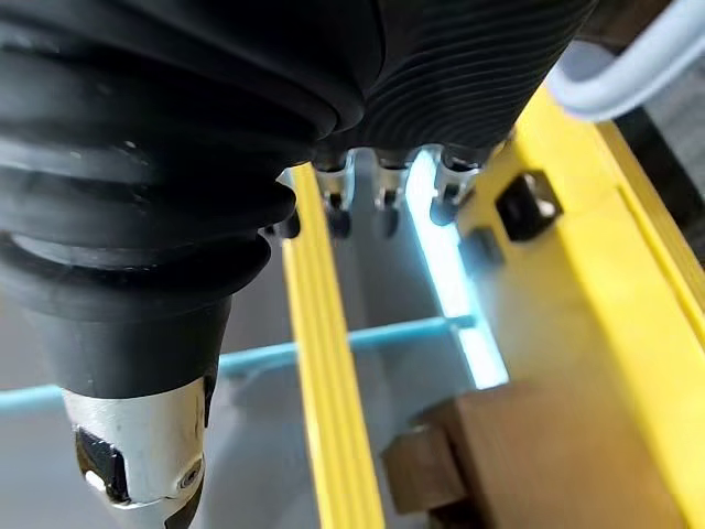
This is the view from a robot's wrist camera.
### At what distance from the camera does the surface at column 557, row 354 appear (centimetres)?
63.4

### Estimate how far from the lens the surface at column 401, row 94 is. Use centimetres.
8.7

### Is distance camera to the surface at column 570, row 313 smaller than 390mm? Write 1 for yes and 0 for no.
0

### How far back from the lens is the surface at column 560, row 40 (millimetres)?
77

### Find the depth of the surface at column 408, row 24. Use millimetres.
65

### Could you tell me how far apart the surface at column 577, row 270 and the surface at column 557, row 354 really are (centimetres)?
16.6

